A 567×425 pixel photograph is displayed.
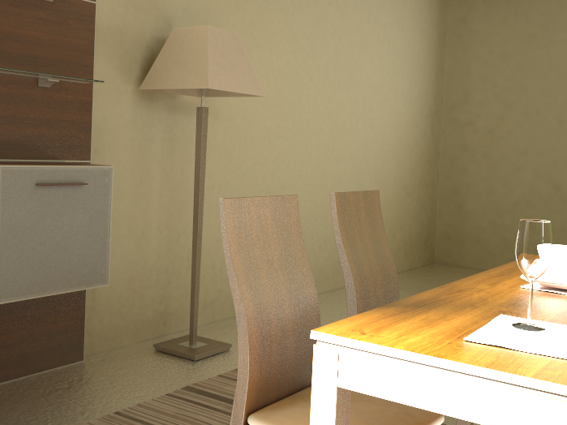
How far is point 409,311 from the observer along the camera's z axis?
1.68 m

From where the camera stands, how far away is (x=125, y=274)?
4007 mm

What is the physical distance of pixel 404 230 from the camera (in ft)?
23.1

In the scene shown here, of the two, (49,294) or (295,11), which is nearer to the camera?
(49,294)

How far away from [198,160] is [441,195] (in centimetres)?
428

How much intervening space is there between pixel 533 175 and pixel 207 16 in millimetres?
4097

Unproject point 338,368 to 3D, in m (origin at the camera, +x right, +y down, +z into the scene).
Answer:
(0.11, 0.31, 1.44)

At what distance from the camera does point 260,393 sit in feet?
6.26

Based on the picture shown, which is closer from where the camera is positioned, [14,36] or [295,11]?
[14,36]

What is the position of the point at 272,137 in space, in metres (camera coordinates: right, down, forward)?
(-0.07, -0.53, 5.07)

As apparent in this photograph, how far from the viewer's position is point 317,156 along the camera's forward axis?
5590 millimetres

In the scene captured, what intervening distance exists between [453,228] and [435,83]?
5.00 feet

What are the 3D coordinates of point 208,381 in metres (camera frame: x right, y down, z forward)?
(-0.37, 0.82, 3.54)

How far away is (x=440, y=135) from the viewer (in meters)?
7.61

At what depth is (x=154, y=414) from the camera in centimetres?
308

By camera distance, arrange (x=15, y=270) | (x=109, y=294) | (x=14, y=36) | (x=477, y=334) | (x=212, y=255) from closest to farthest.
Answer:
1. (x=477, y=334)
2. (x=15, y=270)
3. (x=14, y=36)
4. (x=109, y=294)
5. (x=212, y=255)

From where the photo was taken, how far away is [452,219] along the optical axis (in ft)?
25.0

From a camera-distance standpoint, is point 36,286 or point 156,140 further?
point 156,140

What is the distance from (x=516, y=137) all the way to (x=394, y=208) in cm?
150

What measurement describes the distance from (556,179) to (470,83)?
4.26 feet

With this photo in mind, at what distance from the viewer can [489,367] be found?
4.17ft

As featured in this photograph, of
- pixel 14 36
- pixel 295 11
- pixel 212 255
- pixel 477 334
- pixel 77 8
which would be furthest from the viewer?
pixel 295 11

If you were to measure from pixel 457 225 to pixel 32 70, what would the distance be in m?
5.26
